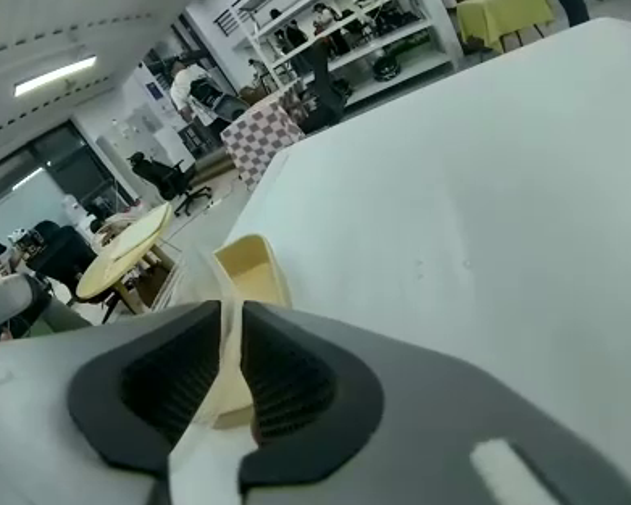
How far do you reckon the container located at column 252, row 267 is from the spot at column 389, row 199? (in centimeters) 17 centimetres
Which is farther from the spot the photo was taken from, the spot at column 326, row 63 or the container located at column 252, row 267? the spot at column 326, row 63
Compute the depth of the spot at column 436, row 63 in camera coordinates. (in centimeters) 222 centimetres
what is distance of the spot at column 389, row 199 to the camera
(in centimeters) 27 centimetres
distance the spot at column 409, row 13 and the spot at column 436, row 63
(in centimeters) 89 centimetres
